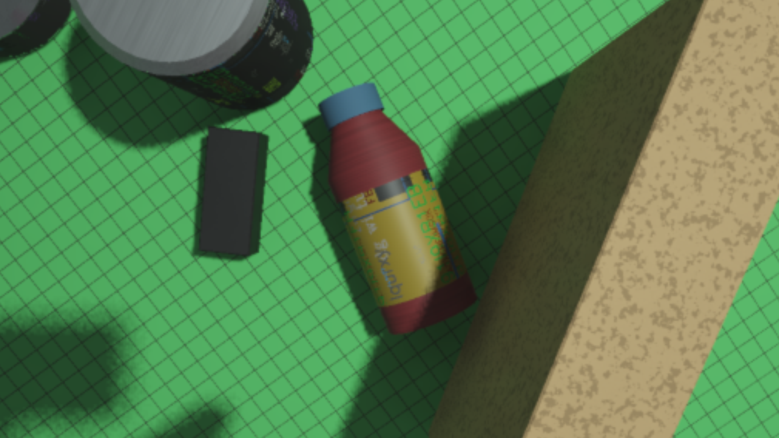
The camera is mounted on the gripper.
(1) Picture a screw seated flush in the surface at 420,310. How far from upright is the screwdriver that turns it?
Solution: Approx. 10°.
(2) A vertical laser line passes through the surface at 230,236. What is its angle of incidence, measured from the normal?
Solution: Approx. 0°.
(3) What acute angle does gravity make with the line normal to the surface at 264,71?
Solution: Approx. 90°.
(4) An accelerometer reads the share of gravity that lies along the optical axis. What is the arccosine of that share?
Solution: Approx. 3°.
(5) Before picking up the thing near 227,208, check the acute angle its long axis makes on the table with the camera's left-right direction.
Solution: Approx. 84°.
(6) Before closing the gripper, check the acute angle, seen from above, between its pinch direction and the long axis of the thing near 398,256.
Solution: Approx. 69°.
